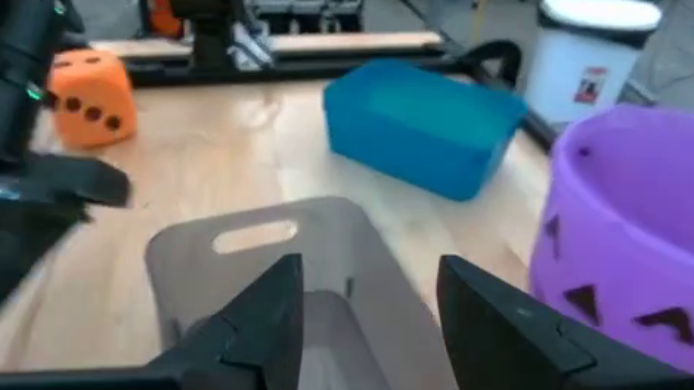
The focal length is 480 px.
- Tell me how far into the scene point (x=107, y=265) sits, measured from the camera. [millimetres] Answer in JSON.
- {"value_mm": 371}
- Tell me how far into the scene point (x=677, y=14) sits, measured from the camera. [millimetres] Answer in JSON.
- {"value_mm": 3993}
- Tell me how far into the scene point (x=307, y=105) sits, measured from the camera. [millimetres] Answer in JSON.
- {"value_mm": 612}
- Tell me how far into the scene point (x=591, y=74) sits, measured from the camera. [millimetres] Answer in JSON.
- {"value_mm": 2013}
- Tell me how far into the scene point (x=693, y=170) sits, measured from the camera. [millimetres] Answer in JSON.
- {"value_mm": 341}
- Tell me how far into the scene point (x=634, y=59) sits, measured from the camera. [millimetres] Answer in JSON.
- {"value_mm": 2001}
